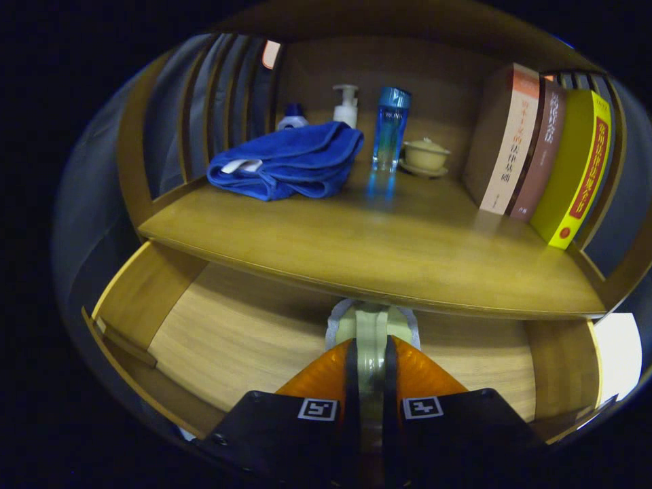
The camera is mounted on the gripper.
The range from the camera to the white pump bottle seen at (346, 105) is 13 inches.
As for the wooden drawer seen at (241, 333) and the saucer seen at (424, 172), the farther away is the saucer.
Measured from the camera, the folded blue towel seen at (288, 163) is 9 inches away.
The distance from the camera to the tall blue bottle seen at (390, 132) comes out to 12 inches.
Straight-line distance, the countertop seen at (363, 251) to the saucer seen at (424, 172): 10 inches.
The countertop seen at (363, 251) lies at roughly 6 inches from the camera.
